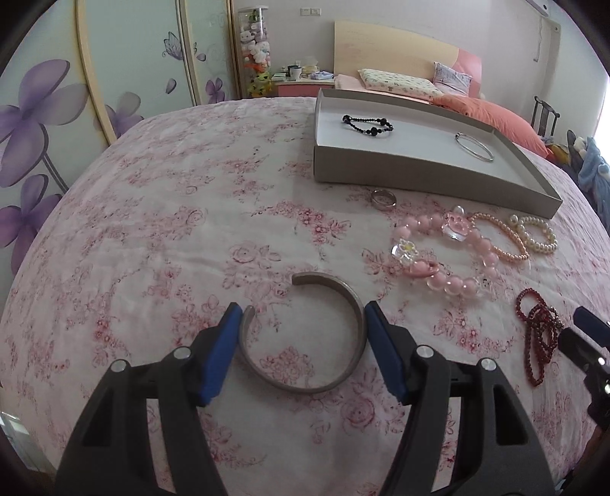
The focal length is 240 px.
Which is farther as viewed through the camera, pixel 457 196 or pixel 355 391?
pixel 457 196

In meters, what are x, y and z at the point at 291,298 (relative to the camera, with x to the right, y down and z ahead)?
(-0.007, 0.028, 0.131)

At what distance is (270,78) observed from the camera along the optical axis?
5.295 ft

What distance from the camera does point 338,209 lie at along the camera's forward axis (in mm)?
175

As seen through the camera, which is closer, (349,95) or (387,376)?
(387,376)

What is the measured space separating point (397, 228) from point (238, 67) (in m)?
2.28

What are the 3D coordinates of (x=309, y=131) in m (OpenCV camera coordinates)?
(0.006, -0.143, 0.261)

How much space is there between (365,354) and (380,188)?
0.14 metres

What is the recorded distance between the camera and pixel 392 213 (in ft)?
0.57

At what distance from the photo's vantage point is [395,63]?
1.47m

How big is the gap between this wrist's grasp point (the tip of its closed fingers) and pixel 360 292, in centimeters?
3.4

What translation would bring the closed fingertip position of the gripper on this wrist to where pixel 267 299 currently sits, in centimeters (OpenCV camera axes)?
(-2.1, -0.6, 0.0)

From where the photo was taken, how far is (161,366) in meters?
0.06

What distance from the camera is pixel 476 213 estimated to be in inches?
6.73

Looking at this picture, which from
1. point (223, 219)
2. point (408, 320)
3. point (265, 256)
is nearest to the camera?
point (408, 320)

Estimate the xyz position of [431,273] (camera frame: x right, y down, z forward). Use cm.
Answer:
(7.8, 1.5, 12.9)

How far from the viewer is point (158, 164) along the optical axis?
233 millimetres

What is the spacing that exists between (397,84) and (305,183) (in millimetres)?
1782

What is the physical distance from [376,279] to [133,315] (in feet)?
0.52

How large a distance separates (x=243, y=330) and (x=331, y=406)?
0.06 metres

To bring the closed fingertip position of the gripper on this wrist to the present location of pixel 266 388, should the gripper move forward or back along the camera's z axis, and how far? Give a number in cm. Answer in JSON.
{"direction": "back", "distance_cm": 3.0}

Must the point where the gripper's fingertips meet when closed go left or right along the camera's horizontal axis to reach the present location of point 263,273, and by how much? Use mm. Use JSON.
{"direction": "left", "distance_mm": 24}

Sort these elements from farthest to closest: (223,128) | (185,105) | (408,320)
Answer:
(185,105)
(223,128)
(408,320)

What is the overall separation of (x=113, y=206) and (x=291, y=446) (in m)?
0.27

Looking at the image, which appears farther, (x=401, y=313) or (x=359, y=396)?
(x=401, y=313)

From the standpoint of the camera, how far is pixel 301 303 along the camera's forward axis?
5.08 inches

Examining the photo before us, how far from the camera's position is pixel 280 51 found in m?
1.52
